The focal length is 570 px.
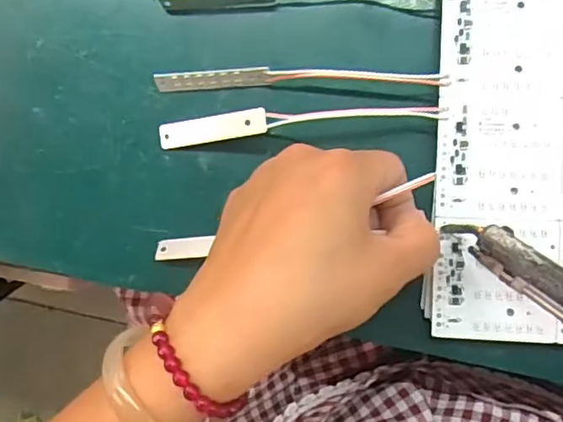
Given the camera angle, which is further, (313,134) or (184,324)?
(313,134)

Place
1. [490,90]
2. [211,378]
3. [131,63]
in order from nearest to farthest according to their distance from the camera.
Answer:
[211,378] → [490,90] → [131,63]

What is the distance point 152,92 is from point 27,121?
6.9 centimetres

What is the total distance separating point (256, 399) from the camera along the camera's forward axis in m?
0.373

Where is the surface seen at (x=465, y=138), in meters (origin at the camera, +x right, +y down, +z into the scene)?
(0.088, -0.034, 0.273)

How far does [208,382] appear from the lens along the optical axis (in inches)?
8.15

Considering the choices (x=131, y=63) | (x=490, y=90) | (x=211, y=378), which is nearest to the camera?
(x=211, y=378)

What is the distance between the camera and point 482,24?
0.271 metres

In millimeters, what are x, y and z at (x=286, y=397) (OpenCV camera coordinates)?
(4, 126, 390)

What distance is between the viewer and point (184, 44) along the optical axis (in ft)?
0.983

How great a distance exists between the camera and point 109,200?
305 millimetres

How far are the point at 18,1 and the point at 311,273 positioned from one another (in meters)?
0.226

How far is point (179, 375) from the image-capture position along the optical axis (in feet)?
0.674

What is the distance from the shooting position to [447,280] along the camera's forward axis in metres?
0.274

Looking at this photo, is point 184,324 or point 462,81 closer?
point 184,324

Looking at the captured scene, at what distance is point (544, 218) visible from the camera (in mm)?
268

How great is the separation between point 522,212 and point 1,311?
104.3 cm

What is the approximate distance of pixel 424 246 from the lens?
9.69 inches

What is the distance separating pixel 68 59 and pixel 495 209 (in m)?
0.232

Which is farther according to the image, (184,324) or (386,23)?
(386,23)

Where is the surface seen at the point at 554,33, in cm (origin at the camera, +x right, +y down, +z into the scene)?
(12.8, -8.3, 26.8)

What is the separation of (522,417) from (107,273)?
24.6cm

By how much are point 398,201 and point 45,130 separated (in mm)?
188
